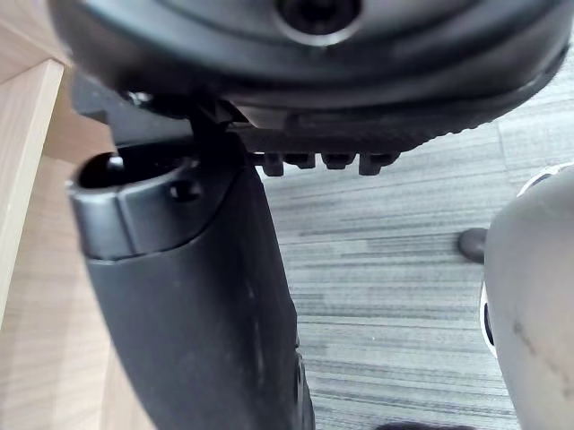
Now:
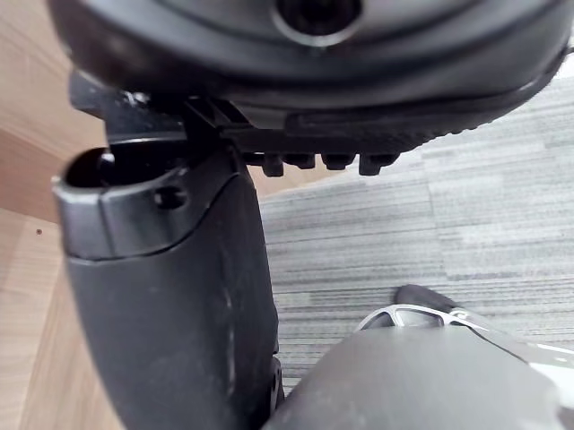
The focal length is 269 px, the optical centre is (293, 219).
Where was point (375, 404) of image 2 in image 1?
out of view
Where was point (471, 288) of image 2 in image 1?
hidden
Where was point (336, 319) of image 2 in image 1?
[394, 265]
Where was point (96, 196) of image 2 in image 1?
moved
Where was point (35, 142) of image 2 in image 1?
hidden
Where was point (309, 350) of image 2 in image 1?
[366, 295]
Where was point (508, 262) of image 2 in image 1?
out of view
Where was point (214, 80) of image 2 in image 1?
on the gripper
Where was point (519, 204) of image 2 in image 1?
out of view
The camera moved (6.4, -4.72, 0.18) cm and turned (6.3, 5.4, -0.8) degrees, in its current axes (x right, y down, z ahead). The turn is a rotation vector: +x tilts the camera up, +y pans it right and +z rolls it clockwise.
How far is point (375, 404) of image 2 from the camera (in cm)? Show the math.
Match in image 1: out of view, so can't triangulate
Depth by eye ≈ 6.3 cm
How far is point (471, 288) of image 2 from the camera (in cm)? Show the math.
Match in image 1: hidden, so can't triangulate
Depth by eye ≈ 50.7 cm
